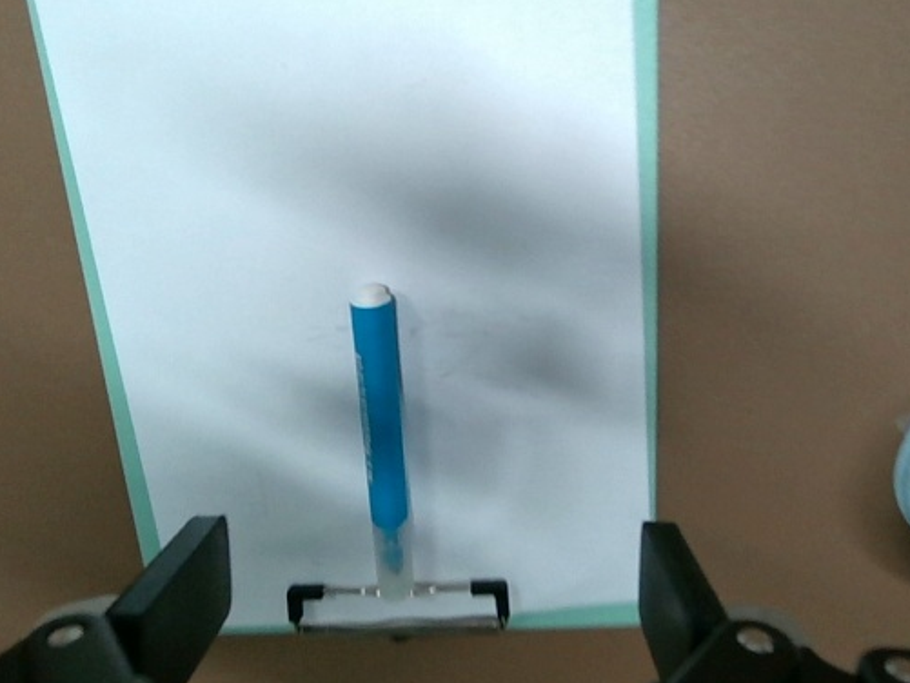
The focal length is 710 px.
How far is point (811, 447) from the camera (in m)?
0.284
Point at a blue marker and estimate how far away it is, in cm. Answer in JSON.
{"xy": [371, 307], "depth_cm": 26.0}
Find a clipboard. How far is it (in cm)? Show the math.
Position in the image: (340, 69)
Endpoints: (76, 241), (655, 233)
Size in the image = sqrt((655 - 76)^2 + (241 - 233)^2) = 579 px
True size: about 22.3 cm
Distance from the camera = focal length * true size / size in the image = 710 * 22.3 / 579 = 27.3 cm
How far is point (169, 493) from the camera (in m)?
0.298
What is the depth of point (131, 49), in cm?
25.2
